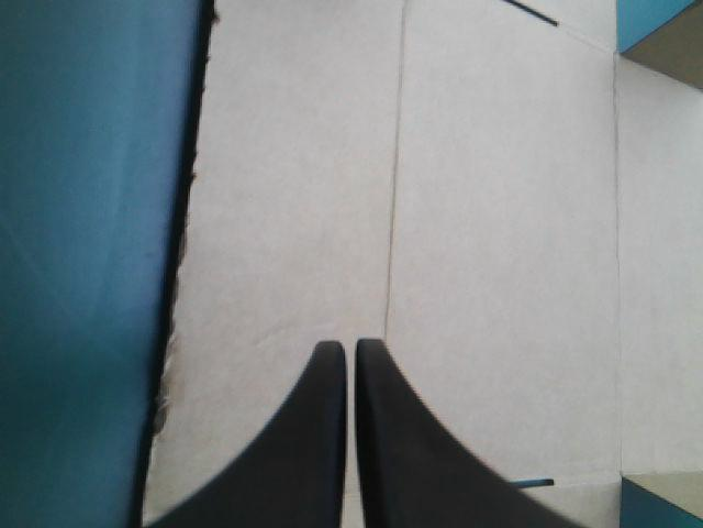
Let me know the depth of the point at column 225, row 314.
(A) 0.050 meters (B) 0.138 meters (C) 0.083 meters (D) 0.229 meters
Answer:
(D)
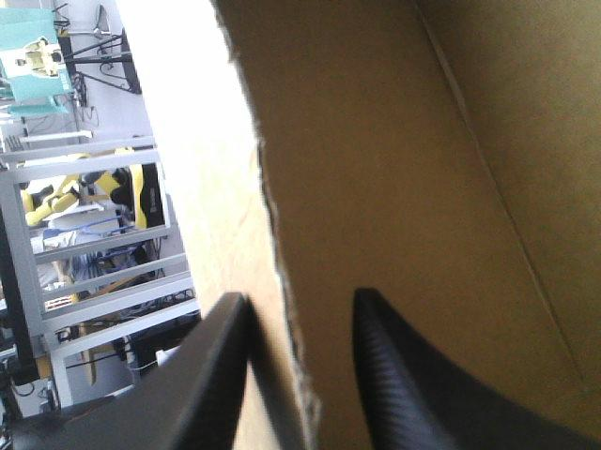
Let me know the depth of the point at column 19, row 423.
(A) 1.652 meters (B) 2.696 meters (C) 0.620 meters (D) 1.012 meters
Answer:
(A)
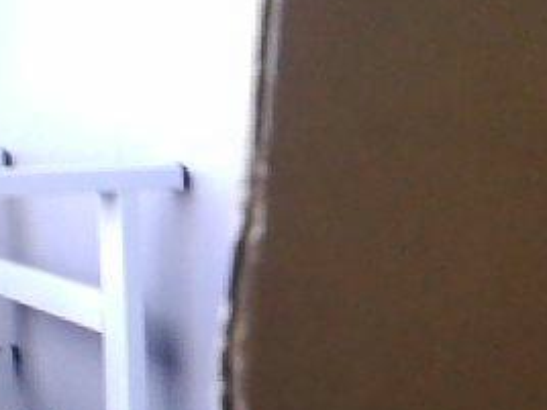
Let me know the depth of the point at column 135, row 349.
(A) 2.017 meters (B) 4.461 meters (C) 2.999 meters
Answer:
(A)
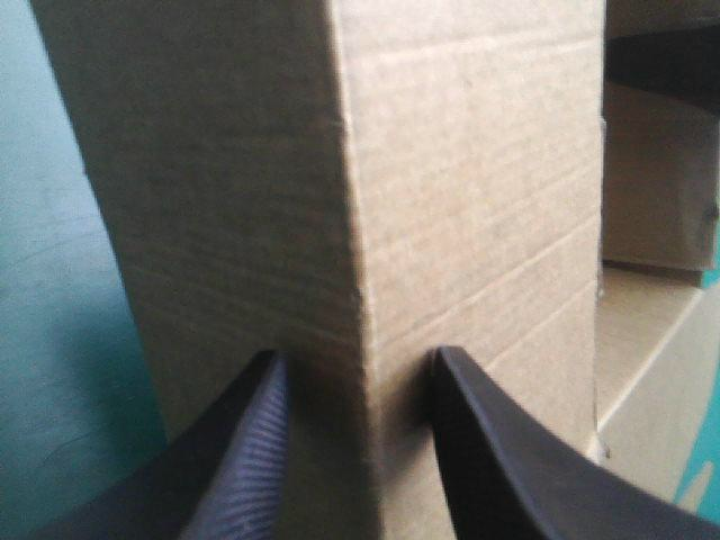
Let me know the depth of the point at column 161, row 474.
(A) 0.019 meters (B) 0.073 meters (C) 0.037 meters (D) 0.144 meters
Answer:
(B)
